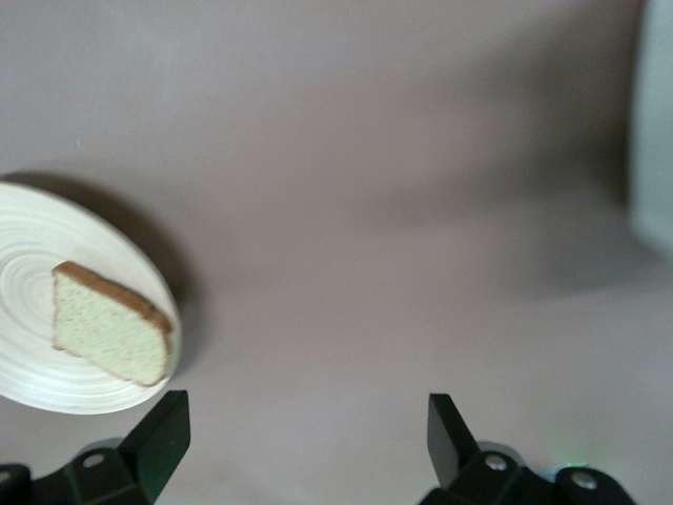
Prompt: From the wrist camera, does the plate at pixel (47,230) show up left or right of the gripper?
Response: left

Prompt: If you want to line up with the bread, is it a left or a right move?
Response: left

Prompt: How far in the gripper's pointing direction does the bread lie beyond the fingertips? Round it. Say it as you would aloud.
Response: twenty-eight centimetres

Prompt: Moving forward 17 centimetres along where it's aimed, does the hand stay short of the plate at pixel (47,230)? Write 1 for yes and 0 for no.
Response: 1

